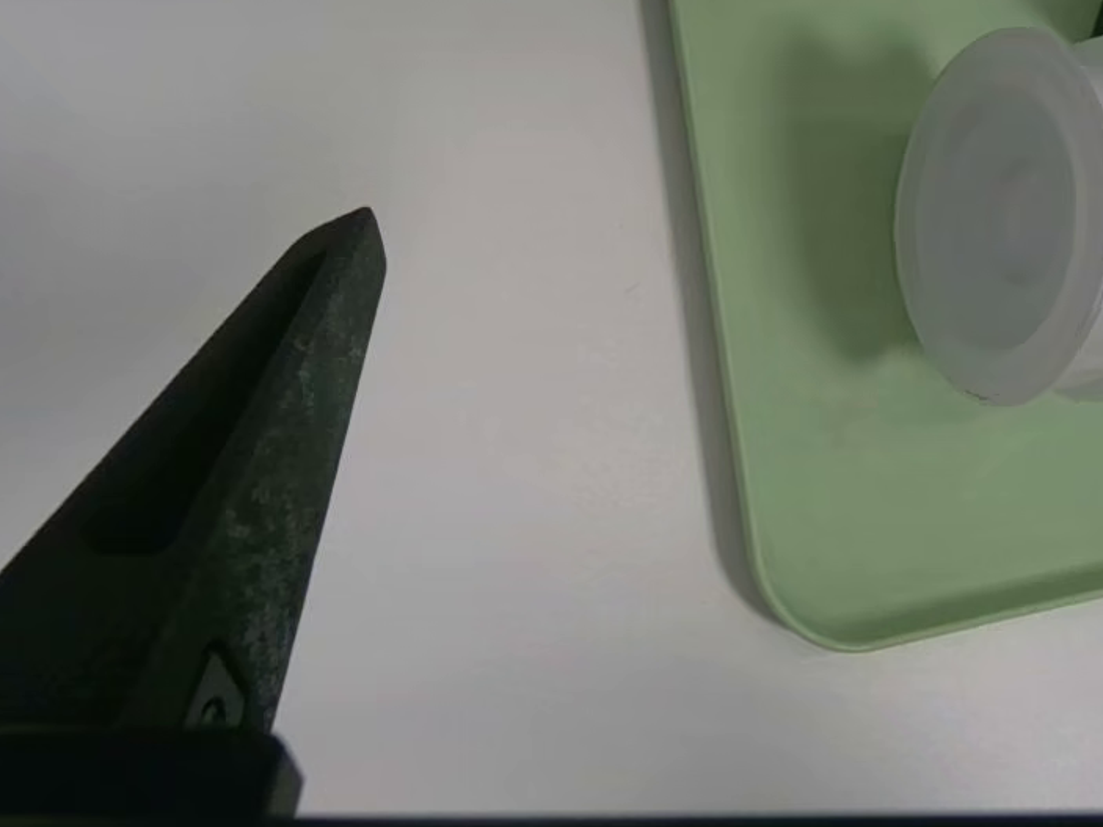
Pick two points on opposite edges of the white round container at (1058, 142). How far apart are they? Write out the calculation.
True size ≈ 9.0 cm
Opposite edges: (1062, 41), (1062, 393)
Size in the image = 393 - 41 = 352 px
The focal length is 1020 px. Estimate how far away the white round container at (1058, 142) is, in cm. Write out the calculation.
Depth = focal length · true size / size in the image = 1020 · 9.0 / 352 = 26.1 cm
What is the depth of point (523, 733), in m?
0.286
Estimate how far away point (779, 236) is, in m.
0.327
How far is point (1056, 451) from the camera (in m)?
0.340
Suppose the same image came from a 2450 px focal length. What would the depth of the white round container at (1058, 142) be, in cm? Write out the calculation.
Depth = focal length · true size / size in the image = 2450 · 9.0 / 352 = 62.6 cm
